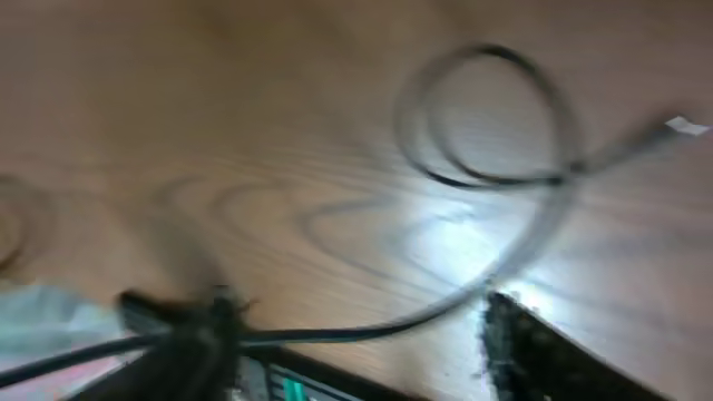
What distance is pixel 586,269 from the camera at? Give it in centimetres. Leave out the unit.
24.0

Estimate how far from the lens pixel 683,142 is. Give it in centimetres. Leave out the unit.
19.7

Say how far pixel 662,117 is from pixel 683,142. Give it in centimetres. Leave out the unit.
1.7

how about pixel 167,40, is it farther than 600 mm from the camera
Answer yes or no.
No.

